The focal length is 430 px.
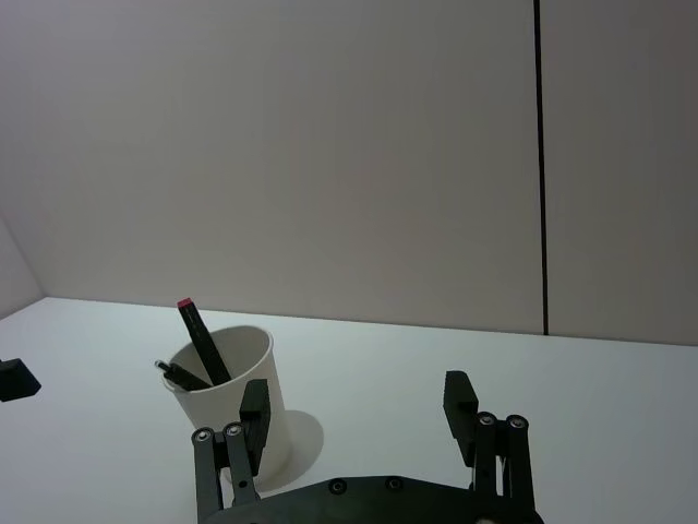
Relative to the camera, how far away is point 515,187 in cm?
42.7

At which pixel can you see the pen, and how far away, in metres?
[204, 343], 0.362 metres

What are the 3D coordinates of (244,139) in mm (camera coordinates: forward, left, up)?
(532, 126, 153)

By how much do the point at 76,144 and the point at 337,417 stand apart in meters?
0.570

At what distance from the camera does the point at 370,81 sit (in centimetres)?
43.8

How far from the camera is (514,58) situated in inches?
14.84

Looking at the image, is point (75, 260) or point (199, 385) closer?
point (199, 385)

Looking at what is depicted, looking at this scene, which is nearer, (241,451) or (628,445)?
(241,451)

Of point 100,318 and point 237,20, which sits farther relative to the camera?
point 100,318

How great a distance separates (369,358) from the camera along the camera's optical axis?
0.507m

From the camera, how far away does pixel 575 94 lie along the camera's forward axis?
0.370m

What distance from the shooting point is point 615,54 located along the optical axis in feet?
1.131

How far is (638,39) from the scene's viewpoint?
0.334 m

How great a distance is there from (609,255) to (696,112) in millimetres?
139

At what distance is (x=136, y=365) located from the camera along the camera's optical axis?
0.583 meters

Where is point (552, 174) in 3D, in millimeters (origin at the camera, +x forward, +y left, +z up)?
(407, -196, 84)

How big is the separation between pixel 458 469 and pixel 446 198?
0.265 m

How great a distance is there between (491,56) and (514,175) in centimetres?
11.2
